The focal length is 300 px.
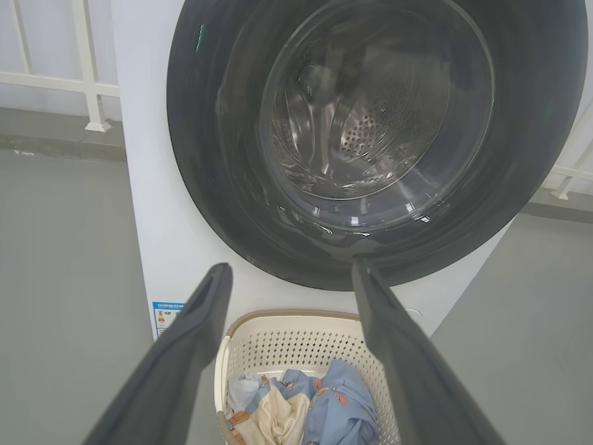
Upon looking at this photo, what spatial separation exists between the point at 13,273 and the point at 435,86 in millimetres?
882

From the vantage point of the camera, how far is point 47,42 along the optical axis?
84.2 centimetres

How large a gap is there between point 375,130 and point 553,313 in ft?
2.837

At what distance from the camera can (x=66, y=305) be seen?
611 millimetres

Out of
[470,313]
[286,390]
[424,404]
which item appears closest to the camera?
[424,404]

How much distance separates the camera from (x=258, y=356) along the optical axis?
56.2 cm

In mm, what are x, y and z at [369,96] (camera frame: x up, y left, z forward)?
(169, -97, 400)

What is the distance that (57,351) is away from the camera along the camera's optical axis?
20.91 inches

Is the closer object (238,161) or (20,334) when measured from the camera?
(238,161)

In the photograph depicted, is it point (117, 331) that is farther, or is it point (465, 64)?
point (117, 331)

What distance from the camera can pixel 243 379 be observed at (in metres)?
0.470

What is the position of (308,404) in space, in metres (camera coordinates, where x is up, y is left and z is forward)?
(-0.278, -0.018, 0.467)

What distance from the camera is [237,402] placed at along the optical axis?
1.486 feet

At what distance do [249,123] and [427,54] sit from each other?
228 millimetres

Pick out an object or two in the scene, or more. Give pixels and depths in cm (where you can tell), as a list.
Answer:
- white railing (84, 81)
- door (202, 154): 34.4 cm

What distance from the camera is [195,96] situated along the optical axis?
0.998ft

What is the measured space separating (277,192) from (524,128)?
32.2cm

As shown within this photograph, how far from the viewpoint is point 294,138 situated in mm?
425
